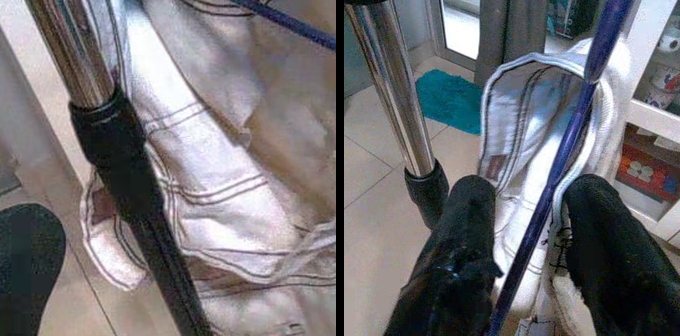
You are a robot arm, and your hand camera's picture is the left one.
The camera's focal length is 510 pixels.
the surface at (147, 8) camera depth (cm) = 26.9
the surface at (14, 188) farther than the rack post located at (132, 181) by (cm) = 104.0
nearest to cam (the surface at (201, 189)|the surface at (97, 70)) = surface at (97, 70)
